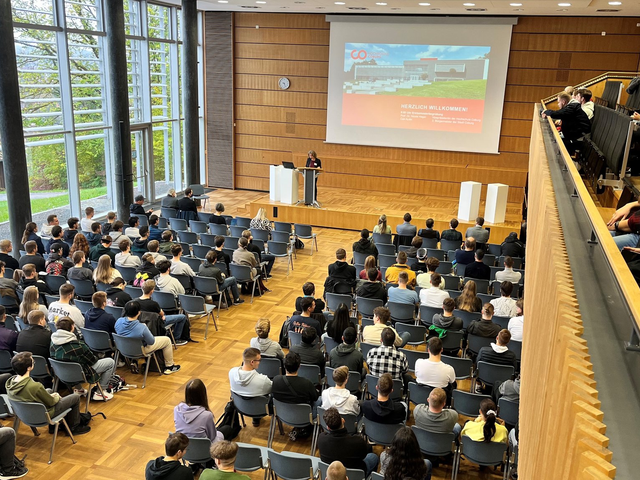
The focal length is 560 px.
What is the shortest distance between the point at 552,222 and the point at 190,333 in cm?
654

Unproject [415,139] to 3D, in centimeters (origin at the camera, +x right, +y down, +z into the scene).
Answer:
(280, -292, 1640)

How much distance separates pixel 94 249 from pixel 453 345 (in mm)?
5977

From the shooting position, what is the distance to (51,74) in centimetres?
1223

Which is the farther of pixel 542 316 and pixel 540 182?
pixel 540 182

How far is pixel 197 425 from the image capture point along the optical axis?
5.07m

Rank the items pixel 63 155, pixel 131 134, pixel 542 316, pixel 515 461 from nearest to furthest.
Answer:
pixel 542 316, pixel 515 461, pixel 63 155, pixel 131 134

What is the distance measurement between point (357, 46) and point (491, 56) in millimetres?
3814

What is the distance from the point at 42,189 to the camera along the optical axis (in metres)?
12.5

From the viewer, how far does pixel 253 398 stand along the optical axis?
562cm

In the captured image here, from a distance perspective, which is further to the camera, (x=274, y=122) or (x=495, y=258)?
(x=274, y=122)

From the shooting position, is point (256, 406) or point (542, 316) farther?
point (256, 406)

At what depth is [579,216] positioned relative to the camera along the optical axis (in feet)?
11.0

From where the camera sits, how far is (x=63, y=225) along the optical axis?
12.8 metres

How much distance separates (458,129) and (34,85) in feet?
35.4

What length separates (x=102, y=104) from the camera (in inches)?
546

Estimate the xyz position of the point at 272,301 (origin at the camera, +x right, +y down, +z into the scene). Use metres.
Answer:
(-0.83, 1.06, 9.71)

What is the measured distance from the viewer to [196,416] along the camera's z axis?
508 cm

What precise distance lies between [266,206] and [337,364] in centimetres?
913

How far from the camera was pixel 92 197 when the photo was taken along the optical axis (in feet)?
46.3

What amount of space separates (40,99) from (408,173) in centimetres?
964

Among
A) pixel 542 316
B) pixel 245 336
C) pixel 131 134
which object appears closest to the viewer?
pixel 542 316

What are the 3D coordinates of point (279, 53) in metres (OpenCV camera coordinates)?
(-1.24, -5.75, 17.28)
